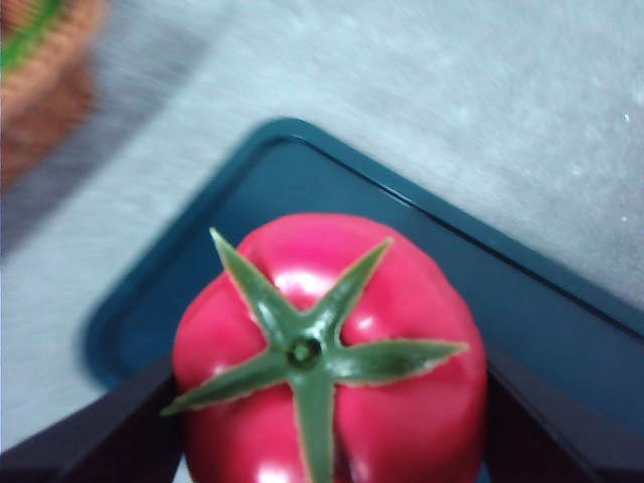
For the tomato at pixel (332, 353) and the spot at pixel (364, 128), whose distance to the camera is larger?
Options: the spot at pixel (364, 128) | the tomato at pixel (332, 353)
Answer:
the spot at pixel (364, 128)
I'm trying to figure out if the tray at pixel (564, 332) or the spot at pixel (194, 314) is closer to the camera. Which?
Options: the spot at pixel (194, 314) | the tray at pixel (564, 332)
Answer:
the spot at pixel (194, 314)
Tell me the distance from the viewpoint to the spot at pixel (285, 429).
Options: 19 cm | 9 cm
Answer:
9 cm
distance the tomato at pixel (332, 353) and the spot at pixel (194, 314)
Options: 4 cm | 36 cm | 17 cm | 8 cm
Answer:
4 cm
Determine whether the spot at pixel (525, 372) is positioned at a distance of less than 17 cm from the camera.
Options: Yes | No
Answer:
Yes
